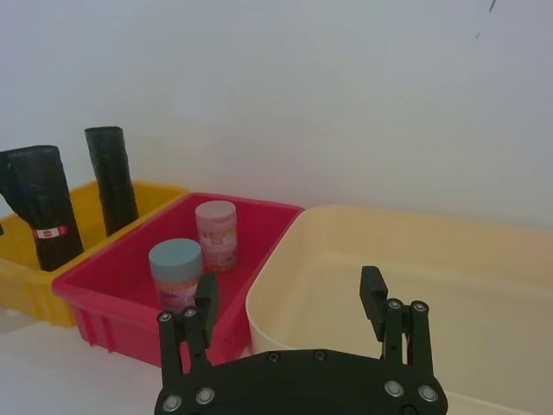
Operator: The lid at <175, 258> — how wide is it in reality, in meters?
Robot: about 0.046 meters
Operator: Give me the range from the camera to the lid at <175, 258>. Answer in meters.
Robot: about 0.311 meters
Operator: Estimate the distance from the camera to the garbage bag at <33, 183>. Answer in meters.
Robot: about 0.337 meters
